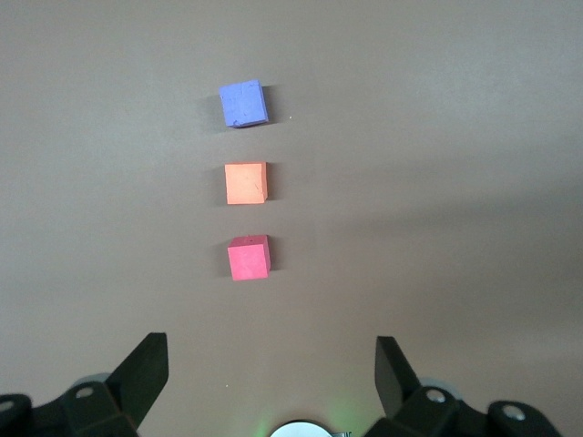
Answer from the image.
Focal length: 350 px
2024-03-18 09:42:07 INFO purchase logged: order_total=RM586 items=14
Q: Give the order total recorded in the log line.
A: RM586
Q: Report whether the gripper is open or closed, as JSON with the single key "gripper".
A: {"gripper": "open"}
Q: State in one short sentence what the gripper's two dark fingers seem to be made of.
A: They seem to be made of black plastic or dark-coated metal.
Q: Measure the orange block near (247, 182) to the red-pink cube near (248, 258), straight line. Measure in centimetres.
A: 12.6
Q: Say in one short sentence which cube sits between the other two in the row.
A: The orange cube sits between the blue cube and the pink cube.
